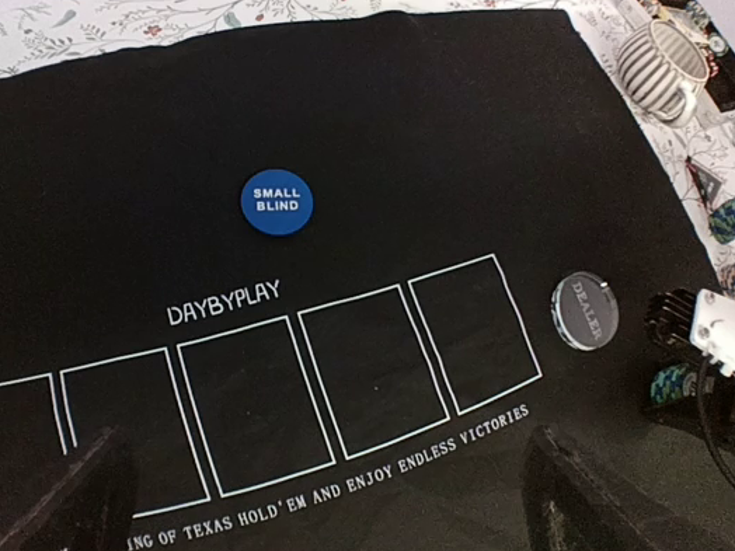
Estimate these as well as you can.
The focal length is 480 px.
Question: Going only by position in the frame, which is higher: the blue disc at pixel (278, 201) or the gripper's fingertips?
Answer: the blue disc at pixel (278, 201)

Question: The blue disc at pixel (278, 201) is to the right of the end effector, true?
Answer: no

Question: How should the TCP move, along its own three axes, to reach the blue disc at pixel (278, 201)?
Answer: 35 millimeters left; 42 millimeters down; 231 millimeters forward

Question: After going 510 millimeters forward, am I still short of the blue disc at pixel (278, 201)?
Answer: no

